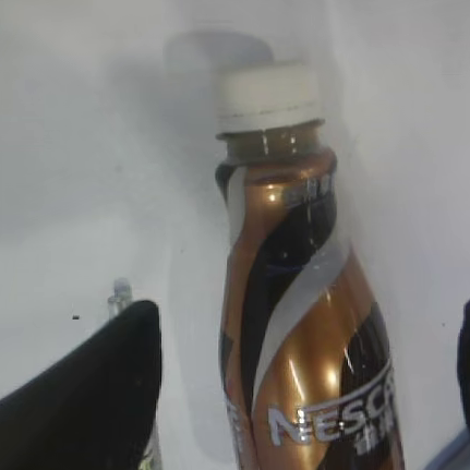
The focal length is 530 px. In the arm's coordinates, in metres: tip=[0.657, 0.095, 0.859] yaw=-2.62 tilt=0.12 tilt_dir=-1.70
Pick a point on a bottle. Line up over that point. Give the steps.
Bottle: pixel (306, 370)
Spot straight below the gripper: (302, 279)
Error right in the picture: about 0.002 m
Error up in the picture: about -0.025 m
Picture right, in the arm's axes = (cos(yaw), sin(yaw)) = (cos(-2.62), sin(-2.62)) = (-0.867, -0.498)
Picture up, in the arm's axes = (-sin(yaw), cos(yaw)) = (0.498, -0.867)
Move = error right * picture right + error up * picture up = 0.002 * (-0.867, -0.498) + (-0.025) * (0.498, -0.867) = (-0.014, 0.021) m
Target = tip + move = (0.657, 0.095) + (-0.014, 0.021) = (0.643, 0.116) m
Length of the move = sqrt((-0.014)^2 + 0.021^2) = 0.025 m
Lined up before the move (within 0.02 m)? 0.025 >= 0.02, so no
